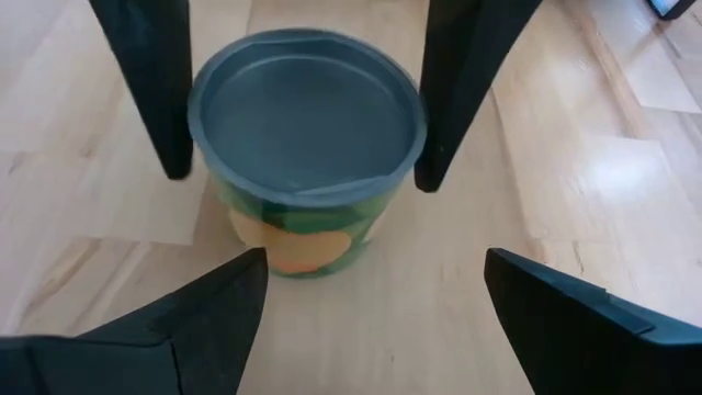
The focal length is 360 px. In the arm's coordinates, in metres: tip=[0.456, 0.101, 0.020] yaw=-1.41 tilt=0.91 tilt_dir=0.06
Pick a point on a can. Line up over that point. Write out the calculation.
Can: pixel (307, 143)
Where the gripper would land: (367, 289)
Error right in the image ≈ -0.025 m
Error up in the image ≈ 0.025 m
Image right, in the arm's axes = (cos(yaw), sin(yaw)) = (cos(-1.41), sin(-1.41)) = (0.160, -0.987)
Image up, in the arm's axes = (-sin(yaw), cos(yaw)) = (0.987, 0.160)
Move = error right × image right + error up × image up = -0.025 × (0.160, -0.987) + 0.025 × (0.987, 0.160) = (0.021, 0.029) m
Target = tip + move = (0.456, 0.101) + (0.021, 0.029) = (0.477, 0.130) m
Length of the move = √(0.021² + 0.029²) = 0.036 m
Lined up already (within 0.02 m)? 0.036 ≥ 0.02, so no
